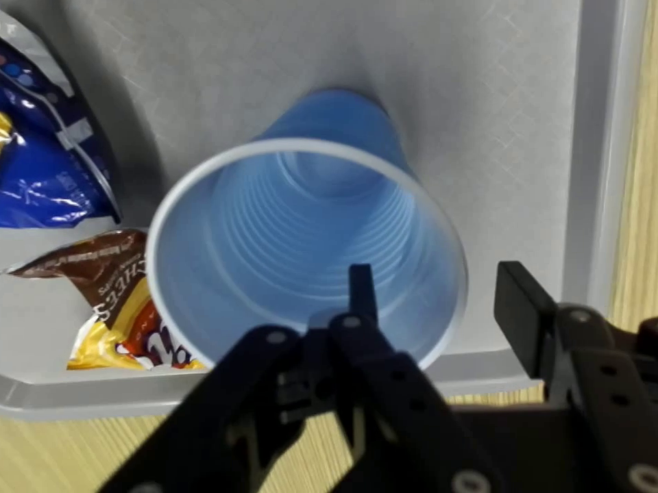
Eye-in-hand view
Input: Given the brown-and-orange bag near x=115, y=300 and the surface at x=33, y=309, return the one closer to the camera.
Output: The brown-and-orange bag near x=115, y=300.
Input: Given the surface at x=561, y=276 and the surface at x=171, y=407, return the one closer to the camera.
Output: The surface at x=561, y=276.
Input: Given the surface at x=243, y=96 and the surface at x=586, y=378, return the one closer to the camera.
Output: The surface at x=586, y=378.
Input: Given the surface at x=204, y=281 and the surface at x=558, y=457, return the one closer to the camera.
Output: The surface at x=558, y=457.
Input: How far apart, point to point, are the surface at x=171, y=407 and the brown-and-orange bag near x=115, y=300? Report lengths in millimeters. No need to be exact. Spell it out.
Output: One hundred seventeen millimetres.
Input: Please compute the straight-line distance between the surface at x=561, y=276 and the surface at x=33, y=309. Report lengths in millimeters. No need to be exact. Spell it out.
Output: Three hundred fifteen millimetres.
Input: If I drew a straight line from the surface at x=204, y=281 to the surface at x=586, y=378, how long would it be? Report lengths in millimeters. No need to be exact. Spell it out.
Output: One hundred twenty-two millimetres.
Input: Give the 3D distance separating the surface at x=558, y=457 and the surface at x=243, y=96. Report lengths in millimeters. No need to be exact. Spell it out.
Output: Two hundred four millimetres.
